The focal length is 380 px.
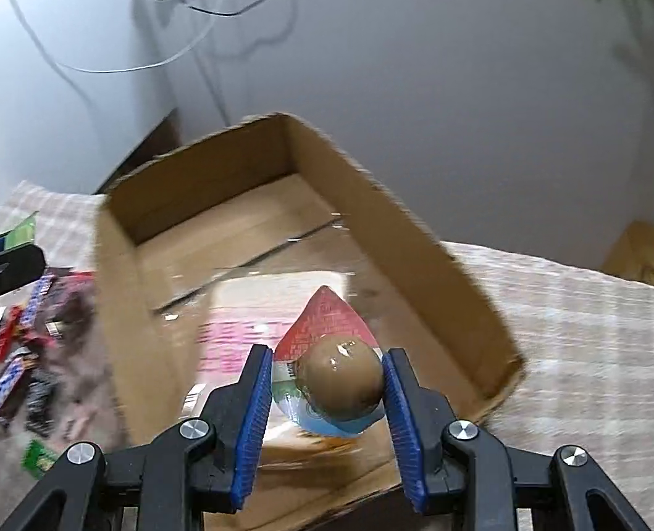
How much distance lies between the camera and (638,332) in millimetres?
201

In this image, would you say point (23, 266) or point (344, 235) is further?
point (344, 235)

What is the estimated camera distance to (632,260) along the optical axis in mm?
541

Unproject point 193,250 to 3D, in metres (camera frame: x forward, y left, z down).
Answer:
(0.282, 0.103, -0.012)

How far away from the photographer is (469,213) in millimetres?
710

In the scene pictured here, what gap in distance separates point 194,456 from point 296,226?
0.736 feet

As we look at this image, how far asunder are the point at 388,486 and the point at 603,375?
0.555 feet

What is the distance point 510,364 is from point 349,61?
543 millimetres

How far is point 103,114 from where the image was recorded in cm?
55.3

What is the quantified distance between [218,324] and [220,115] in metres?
0.646

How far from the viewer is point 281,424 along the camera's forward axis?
15.7cm

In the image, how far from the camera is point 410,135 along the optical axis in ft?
2.046

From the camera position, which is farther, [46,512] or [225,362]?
[225,362]

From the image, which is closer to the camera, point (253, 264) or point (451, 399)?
point (451, 399)

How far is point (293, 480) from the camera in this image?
0.176m

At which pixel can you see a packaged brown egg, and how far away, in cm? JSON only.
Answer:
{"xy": [339, 372], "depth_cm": 10.7}

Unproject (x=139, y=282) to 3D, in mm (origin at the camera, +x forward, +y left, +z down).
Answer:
(262, 140, 13)

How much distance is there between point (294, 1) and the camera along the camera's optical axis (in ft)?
1.601
